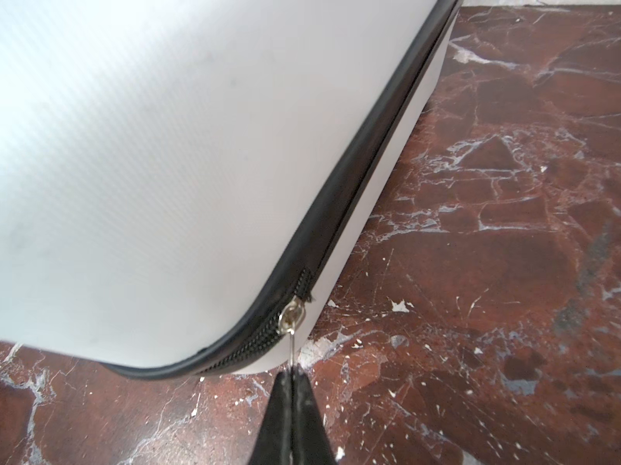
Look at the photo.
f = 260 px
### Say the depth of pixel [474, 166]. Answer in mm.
251 millimetres

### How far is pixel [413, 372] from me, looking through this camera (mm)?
182 millimetres

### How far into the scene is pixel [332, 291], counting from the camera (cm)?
21.6 centimetres

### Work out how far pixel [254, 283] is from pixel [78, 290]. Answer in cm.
4.8 centimetres

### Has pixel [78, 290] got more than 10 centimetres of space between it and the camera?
No

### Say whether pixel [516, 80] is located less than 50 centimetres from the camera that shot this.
Yes

